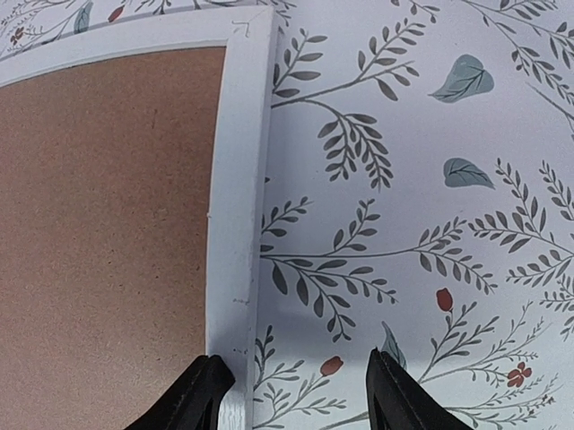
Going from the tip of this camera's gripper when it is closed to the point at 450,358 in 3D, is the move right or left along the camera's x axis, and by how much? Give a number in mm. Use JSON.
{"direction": "right", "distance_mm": 65}

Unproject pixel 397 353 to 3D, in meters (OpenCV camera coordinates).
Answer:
(0.042, 0.054, 0.105)

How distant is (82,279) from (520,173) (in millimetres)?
188

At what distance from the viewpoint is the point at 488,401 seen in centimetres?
10.2

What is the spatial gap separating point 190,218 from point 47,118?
9.4 cm

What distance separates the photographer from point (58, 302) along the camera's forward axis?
4.33 inches

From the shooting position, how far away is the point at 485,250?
10.2 cm

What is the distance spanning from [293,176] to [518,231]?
0.094 metres

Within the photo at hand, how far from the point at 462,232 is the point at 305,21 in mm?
102

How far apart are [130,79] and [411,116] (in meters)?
0.111

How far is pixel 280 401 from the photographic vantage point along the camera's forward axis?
109mm

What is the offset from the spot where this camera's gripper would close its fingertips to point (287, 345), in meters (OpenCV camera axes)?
(-0.002, -0.002, 0.015)

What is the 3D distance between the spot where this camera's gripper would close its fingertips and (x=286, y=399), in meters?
0.028

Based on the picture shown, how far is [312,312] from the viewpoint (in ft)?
0.352

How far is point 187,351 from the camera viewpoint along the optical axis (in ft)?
0.339

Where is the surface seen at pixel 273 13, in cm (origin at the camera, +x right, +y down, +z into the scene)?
(-0.6, -7.6, 9.9)

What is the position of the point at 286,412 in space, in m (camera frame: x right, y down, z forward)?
(-0.001, 0.083, 0.109)

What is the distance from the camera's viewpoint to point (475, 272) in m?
0.102

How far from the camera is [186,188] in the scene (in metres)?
0.102

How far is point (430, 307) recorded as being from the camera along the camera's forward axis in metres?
0.104

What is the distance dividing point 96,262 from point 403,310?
12.2cm

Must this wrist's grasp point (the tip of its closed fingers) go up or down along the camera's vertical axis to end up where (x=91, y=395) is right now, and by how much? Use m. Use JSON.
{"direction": "down", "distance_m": 0.036}
